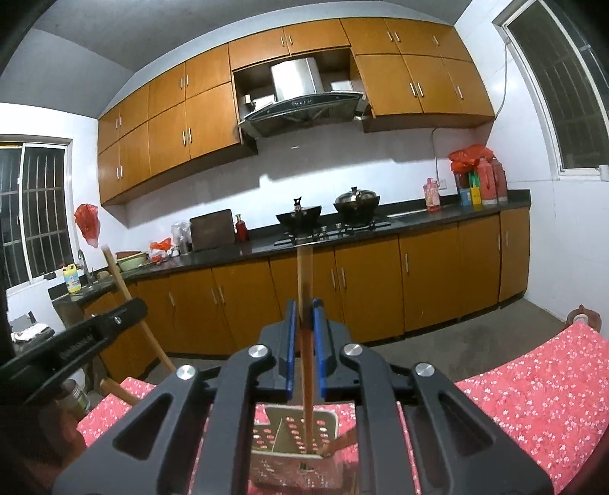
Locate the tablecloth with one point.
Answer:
(533, 404)

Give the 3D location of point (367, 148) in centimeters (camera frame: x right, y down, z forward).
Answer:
(51.2, -80.0, 170.3)

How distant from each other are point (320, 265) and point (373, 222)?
0.48 m

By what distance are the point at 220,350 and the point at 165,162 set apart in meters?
1.48

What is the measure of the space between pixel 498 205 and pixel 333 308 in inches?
52.96

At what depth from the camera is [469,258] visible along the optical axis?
1222mm

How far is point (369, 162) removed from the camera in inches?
67.76

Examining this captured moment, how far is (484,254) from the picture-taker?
1.21 m

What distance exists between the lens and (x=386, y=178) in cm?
172.9

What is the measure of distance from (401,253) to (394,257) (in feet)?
0.16

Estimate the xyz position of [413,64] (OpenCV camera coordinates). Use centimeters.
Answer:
(81.7, -136.8, 119.0)

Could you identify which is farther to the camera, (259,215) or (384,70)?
(259,215)

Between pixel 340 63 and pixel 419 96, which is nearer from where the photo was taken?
pixel 419 96

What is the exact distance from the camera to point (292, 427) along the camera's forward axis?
21.2 cm

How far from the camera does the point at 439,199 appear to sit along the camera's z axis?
1.62m

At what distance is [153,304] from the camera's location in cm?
149.1

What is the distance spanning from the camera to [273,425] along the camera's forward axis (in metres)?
0.22
